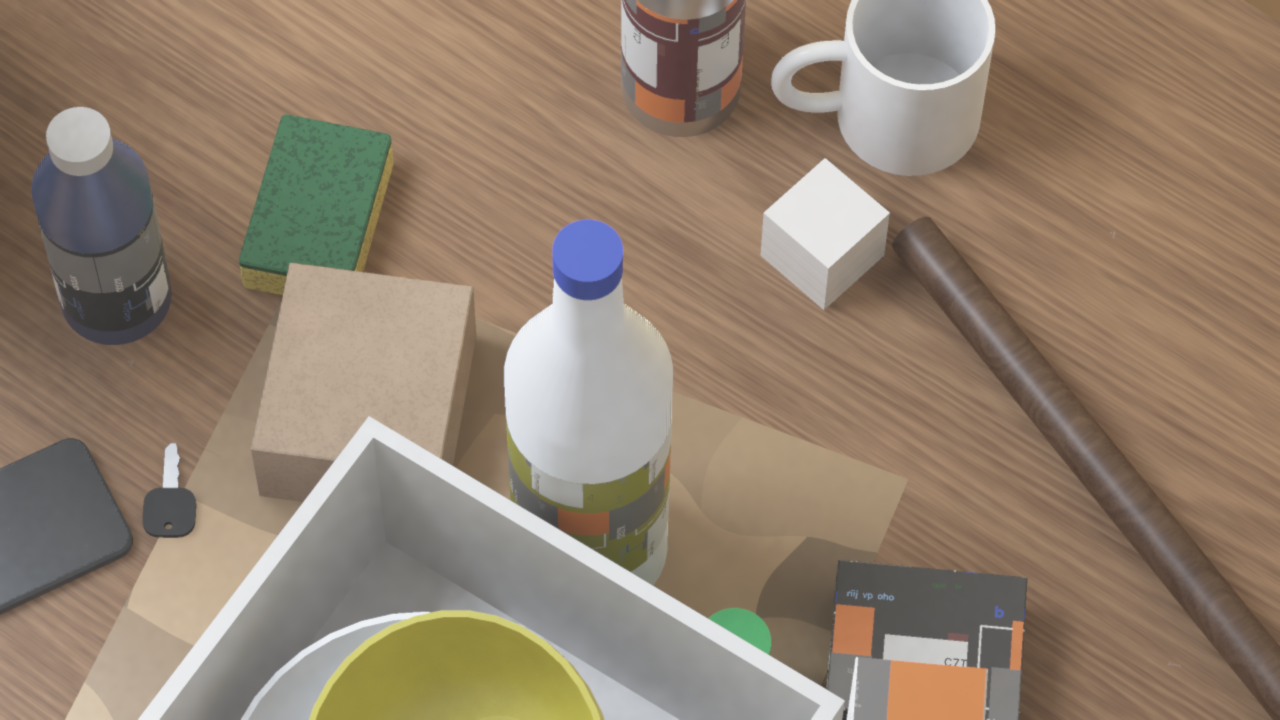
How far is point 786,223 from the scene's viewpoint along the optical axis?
6.478 feet

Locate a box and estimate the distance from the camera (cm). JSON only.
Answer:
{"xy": [360, 371], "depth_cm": 192.3}

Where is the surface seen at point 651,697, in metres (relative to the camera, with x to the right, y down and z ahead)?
(0.006, 0.162, 1.895)

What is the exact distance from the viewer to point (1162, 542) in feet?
6.294

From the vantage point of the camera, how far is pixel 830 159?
2043mm

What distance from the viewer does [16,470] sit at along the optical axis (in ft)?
6.395

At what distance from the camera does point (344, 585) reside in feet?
6.284

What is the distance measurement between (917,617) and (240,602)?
329 mm

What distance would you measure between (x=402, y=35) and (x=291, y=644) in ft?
1.184

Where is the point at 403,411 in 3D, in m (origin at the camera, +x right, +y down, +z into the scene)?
(-0.114, 0.025, 1.914)

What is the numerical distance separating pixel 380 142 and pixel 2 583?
0.296 meters

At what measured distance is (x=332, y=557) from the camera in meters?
1.875

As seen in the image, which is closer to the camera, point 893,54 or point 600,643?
point 600,643

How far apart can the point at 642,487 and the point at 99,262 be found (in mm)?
299

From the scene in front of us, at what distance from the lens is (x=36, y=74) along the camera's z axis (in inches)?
81.20

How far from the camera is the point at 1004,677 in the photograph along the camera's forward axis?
6.160ft

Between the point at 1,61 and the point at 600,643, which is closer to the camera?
the point at 600,643

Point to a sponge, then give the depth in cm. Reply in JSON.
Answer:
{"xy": [315, 201], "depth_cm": 199.6}
